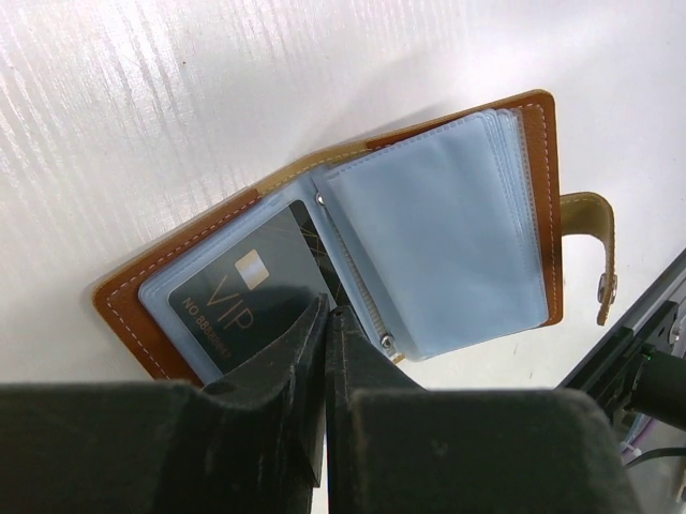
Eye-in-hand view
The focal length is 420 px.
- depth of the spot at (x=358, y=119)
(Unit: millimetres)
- Roughly 155 mm
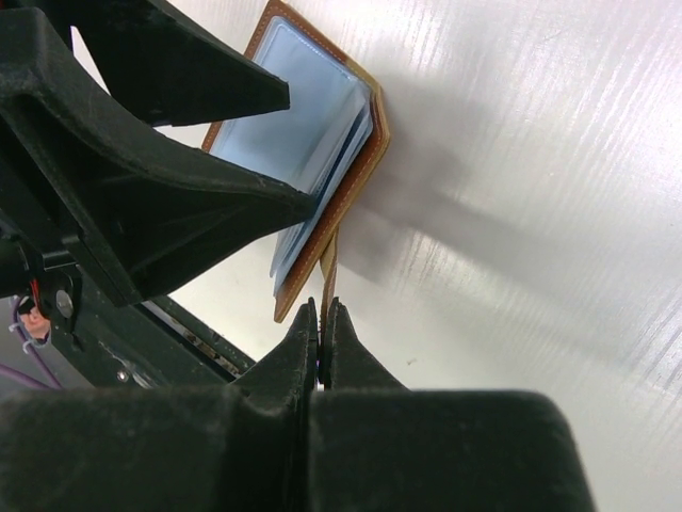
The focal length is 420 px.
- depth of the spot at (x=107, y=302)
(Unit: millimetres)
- Roughly 394 mm
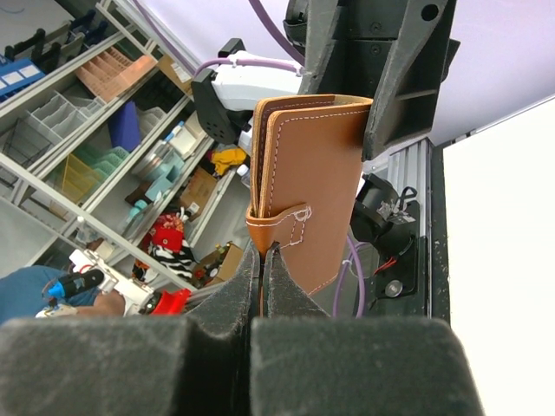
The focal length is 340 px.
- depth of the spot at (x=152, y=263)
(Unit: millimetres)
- Roughly 2035 mm
